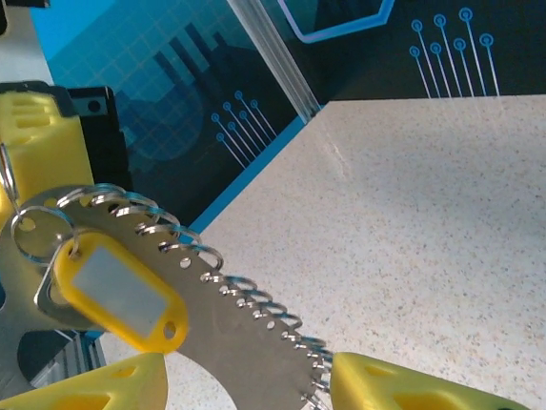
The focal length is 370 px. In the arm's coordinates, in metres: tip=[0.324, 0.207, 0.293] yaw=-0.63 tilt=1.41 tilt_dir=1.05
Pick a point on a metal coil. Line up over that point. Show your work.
Metal coil: at (125, 202)
Going straight down, the gripper lands: below the image
Error right in the image: about -0.019 m
Error up in the image: about 0.043 m
Image right, in the arm's axes = (cos(yaw), sin(yaw)) = (cos(-0.63), sin(-0.63)) = (0.808, -0.589)
Image up, in the arm's axes = (-sin(yaw), cos(yaw)) = (0.589, 0.808)
Move = error right * image right + error up * image up = -0.019 * (0.808, -0.589) + 0.043 * (0.589, 0.808) = (0.010, 0.046) m
New position = tip + move = (0.324, 0.207) + (0.010, 0.046) = (0.334, 0.253) m
Distance to move = sqrt(0.010^2 + 0.046^2) = 0.047 m
Already lined up (within 0.02 m)? 0.047 >= 0.02, so no
